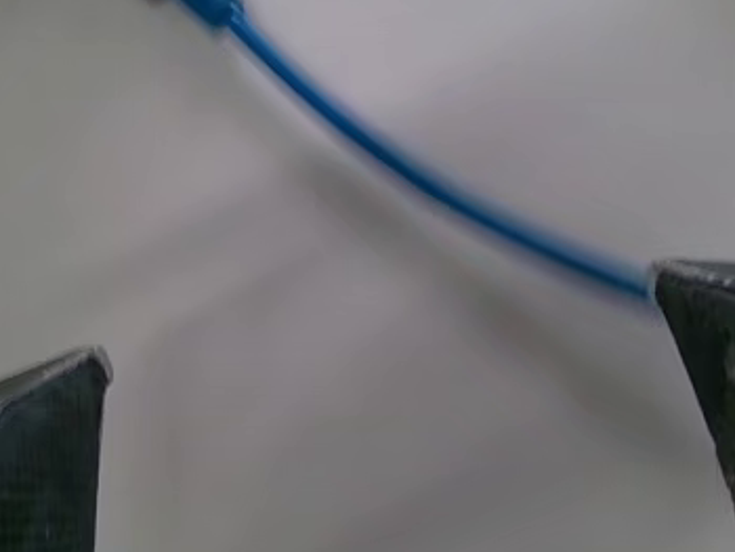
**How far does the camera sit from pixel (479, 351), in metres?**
0.153 m

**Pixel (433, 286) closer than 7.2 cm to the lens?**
no

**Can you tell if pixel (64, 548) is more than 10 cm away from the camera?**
no

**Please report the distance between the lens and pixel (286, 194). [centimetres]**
17.6 cm

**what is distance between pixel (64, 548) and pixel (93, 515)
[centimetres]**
1.1 cm

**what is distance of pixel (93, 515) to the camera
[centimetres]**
9.0 cm

